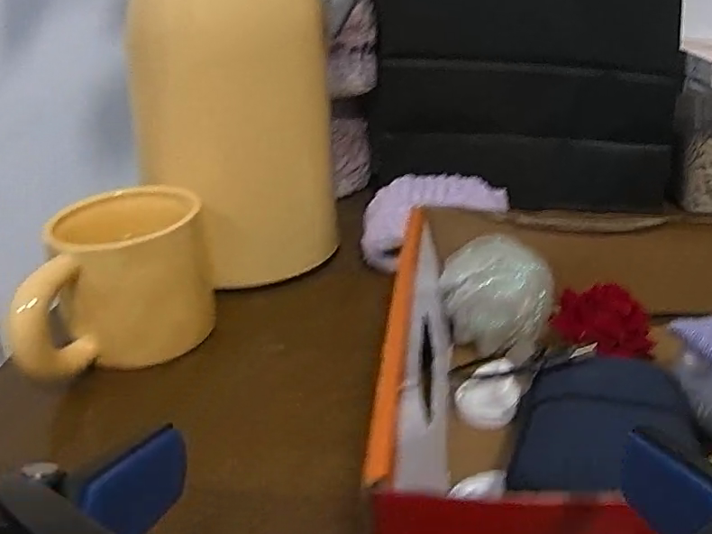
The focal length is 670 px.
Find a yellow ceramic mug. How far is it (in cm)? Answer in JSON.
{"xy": [125, 279], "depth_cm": 32.9}
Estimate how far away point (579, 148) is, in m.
0.55
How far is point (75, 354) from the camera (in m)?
0.33
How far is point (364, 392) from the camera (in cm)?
33.7
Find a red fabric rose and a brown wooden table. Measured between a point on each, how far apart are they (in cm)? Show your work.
Red fabric rose: at (605, 321), depth ≈ 34.1 cm
Brown wooden table: at (260, 398), depth ≈ 33.2 cm
Difference across the image ≈ 18.3 cm
Depth difference = 34.1 − 33.2 = 0.9 cm
Total distance = √(difference across the image² + depth difference²) = √(18.3² + 0.9²) = 18.3 cm
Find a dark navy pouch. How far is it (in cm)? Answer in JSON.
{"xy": [599, 418], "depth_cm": 24.5}
